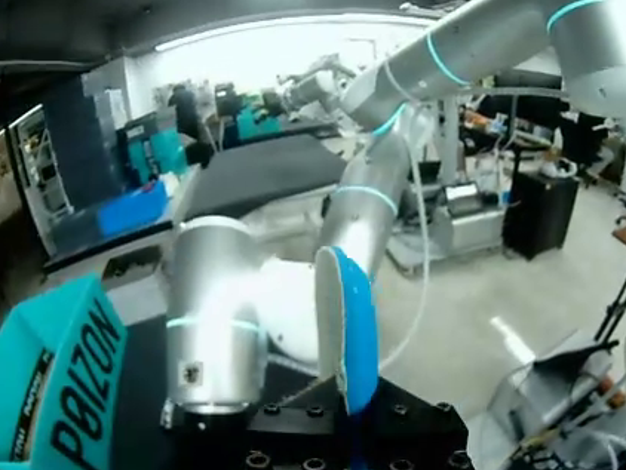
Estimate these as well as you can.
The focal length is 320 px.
Q: Measure the straight-line distance from the point at (505, 186) to the point at (577, 254). I need it in m. Use a full sentence.
A: The actual distance between the point at (505, 186) and the point at (577, 254) is close to 0.85 meters.
Q: Depth order question: does the point at (276, 312) come after the point at (110, 236) going away from the camera? Write 1 for yes and 0 for no.
A: 0
Q: Please report the distance between the lens and the point at (577, 254). I need it in m. Use a full sentence.
A: From where the picture was taken, the point at (577, 254) is about 1.72 meters away.
Q: Of the two, the point at (290, 151) and the point at (206, 270), which is closest to the camera? Use a full sentence.
A: Out of the point at (290, 151) and the point at (206, 270), closest to the camera is the point at (206, 270).
Q: Which one is deeper in the image, the point at (505, 186) or the point at (395, 233)? Use a full sentence.
A: Of the point at (395, 233) and the point at (505, 186), the one farther from the camera is the point at (395, 233).
Q: Judging from the image, how far is the point at (206, 270) from the point at (290, 151)? I need it in m. Use a full sentence.
A: The Euclidean distance from the point at (206, 270) to the point at (290, 151) measures 1.67 meters.
